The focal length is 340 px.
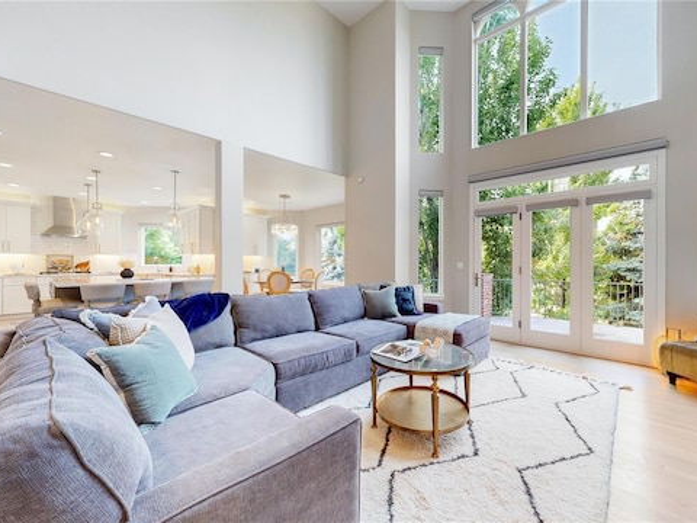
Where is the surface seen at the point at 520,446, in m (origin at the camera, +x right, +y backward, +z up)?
(1.07, -2.02, -1.14)

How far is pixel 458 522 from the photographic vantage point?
4.93 ft

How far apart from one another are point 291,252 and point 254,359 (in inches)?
296

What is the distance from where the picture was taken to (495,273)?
15.6 ft

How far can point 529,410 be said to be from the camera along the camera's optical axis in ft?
8.10

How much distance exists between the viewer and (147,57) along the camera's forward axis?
11.9 feet

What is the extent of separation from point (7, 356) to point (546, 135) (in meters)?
5.17

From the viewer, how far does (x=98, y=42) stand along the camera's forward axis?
3.33 m

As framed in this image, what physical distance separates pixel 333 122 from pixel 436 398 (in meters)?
4.77

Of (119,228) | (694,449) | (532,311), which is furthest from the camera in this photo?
(119,228)

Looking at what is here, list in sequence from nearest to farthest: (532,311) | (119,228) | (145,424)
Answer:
1. (145,424)
2. (532,311)
3. (119,228)

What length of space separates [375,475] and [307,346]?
1096 millimetres

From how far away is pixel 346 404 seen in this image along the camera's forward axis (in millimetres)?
2640

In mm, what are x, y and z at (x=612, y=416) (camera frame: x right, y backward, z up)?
(1955, -2356, -1144)

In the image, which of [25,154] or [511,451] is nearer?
[511,451]

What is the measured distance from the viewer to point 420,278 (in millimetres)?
5370

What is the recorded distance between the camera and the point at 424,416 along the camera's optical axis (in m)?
2.21

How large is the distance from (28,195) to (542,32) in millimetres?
10059

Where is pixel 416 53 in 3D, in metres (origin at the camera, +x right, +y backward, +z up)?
(1.09, -5.31, 3.27)

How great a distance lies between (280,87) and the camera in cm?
482

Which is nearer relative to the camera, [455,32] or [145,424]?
[145,424]

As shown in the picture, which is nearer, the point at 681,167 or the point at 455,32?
the point at 681,167

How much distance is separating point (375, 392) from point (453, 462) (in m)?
0.64
